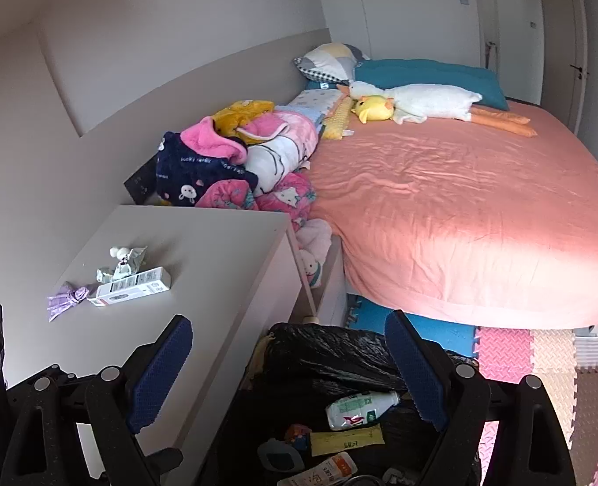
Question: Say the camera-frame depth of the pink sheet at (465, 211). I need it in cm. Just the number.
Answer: 73.8

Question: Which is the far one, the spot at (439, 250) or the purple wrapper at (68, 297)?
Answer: spot at (439, 250)

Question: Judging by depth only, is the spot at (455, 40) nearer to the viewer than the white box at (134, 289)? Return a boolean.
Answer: false

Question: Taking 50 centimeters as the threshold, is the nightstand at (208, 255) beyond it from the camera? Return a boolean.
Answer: false

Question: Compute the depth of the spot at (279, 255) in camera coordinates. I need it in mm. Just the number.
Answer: 410

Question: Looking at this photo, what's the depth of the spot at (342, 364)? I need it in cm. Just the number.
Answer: 39.4

